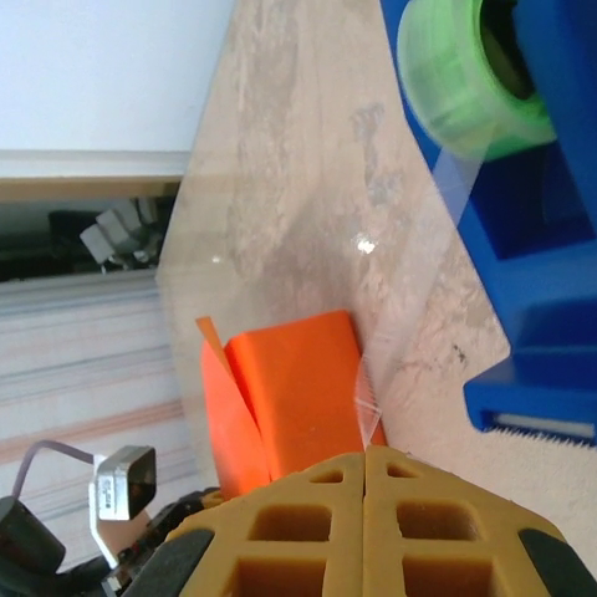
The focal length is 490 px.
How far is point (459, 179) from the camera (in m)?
0.127
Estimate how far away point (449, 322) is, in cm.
23.2
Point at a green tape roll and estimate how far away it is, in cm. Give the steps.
Pixel: (474, 102)
Opposite edges: (408, 99), (510, 59)
Apparent size = √((510 − 408)² + (99 − 59)²) = 110 px
Actual size ≈ 2.3 cm
Depth = focal length × actual size / apparent size = 490 × 2.3 / 110 = 10.2 cm
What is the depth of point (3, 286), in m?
0.819
